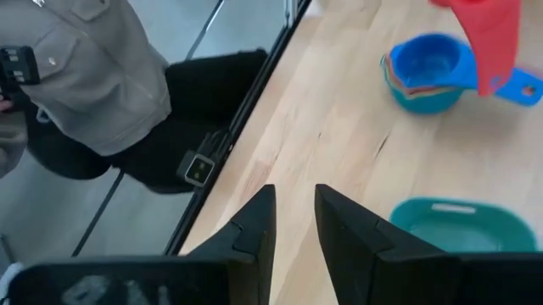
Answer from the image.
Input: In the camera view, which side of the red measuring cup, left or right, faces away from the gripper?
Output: Right
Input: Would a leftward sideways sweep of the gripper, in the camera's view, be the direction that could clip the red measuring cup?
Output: No
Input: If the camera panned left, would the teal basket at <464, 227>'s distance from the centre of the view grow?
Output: Yes
